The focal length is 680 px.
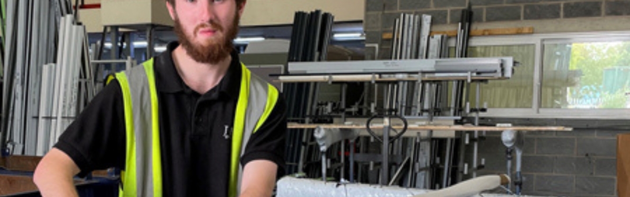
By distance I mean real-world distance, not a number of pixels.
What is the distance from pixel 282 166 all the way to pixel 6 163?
2.97 meters

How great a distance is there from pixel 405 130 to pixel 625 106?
245 centimetres

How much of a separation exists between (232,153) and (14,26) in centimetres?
487

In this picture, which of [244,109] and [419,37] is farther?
[419,37]

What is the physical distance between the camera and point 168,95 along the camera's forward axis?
4.27 ft

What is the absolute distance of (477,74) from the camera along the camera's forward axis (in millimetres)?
5770

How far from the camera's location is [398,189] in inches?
106

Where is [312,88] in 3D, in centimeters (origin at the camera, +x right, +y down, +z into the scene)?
(-4, -10, 712)

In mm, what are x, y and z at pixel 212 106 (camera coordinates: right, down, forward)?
(-201, 16, 1316)

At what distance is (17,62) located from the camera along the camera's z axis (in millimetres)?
5454

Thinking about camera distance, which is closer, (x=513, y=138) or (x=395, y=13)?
(x=513, y=138)

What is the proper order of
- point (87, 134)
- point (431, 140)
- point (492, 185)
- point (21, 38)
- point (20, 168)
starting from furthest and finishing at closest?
1. point (431, 140)
2. point (21, 38)
3. point (20, 168)
4. point (492, 185)
5. point (87, 134)

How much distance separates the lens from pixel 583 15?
687 cm

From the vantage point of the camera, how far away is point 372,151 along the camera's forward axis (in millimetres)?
7483

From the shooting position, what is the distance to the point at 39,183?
115cm

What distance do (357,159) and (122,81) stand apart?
504 cm

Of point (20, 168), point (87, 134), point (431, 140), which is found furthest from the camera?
point (431, 140)

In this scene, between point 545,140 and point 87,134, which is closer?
point 87,134

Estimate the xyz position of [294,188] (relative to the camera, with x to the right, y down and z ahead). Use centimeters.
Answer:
(-9, 38, 285)

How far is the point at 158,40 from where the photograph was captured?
1137 cm

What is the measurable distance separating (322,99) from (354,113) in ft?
2.39

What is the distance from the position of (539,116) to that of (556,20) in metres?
0.95

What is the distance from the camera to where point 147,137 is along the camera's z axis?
50.3 inches
